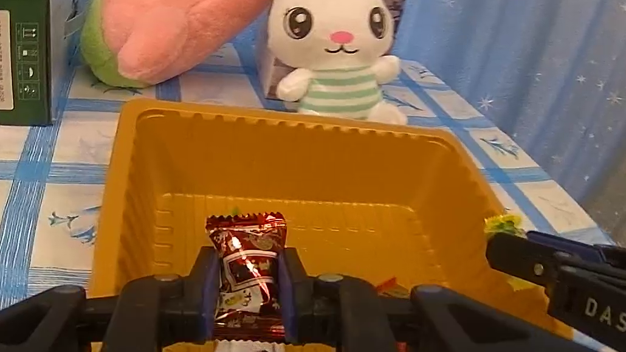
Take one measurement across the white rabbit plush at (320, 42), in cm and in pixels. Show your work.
Actual size ≈ 12.3 cm
Opposite edges: (269, 48), (393, 35)
Size in pixels = √((393 - 269)² + (48 - 35)²) = 125 px
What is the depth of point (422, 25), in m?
0.733
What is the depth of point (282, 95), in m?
0.430
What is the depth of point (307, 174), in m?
0.359
